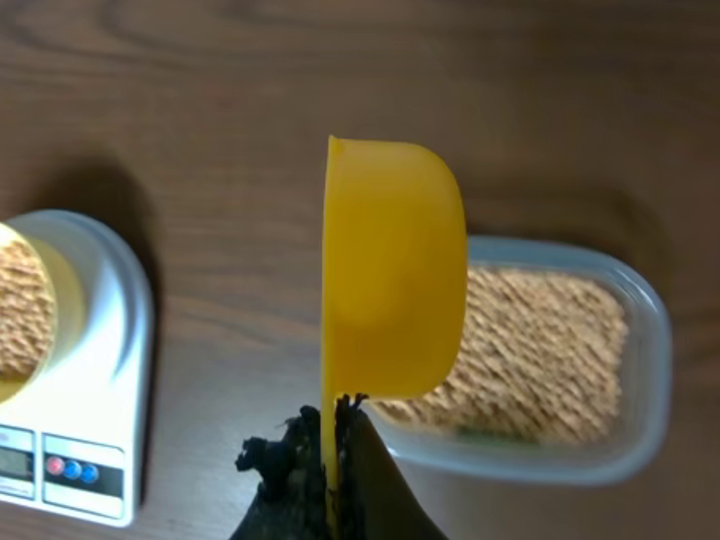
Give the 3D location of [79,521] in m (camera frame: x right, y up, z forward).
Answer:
(-0.214, -0.193, 0.372)

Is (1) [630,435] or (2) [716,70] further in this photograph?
(2) [716,70]

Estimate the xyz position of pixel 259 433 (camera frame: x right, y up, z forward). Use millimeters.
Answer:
(-71, -115, 357)

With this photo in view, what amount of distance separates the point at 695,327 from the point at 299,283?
0.248 m

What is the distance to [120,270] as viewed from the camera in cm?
33.6

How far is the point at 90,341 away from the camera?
332mm

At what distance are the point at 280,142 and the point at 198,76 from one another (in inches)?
3.21

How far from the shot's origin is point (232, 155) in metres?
0.361

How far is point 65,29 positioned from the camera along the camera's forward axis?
1.239 ft

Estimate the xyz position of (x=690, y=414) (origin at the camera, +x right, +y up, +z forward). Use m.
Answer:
(0.199, -0.088, 0.327)

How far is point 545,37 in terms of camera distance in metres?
0.338

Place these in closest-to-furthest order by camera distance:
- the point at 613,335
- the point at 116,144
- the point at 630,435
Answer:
the point at 630,435 → the point at 613,335 → the point at 116,144

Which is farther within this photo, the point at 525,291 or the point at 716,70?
the point at 716,70

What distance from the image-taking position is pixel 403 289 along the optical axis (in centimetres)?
9.7

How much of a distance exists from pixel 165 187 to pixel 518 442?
288 mm

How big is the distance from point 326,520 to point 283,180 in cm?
31.2

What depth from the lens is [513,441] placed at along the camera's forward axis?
287 mm

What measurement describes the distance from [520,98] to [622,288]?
14.1 centimetres

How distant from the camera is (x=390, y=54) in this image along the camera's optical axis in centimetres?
34.9

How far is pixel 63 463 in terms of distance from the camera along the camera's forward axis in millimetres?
353

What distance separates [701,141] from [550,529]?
0.258 meters

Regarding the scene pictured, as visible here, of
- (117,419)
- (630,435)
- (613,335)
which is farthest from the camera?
(117,419)

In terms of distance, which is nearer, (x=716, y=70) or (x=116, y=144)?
(x=716, y=70)
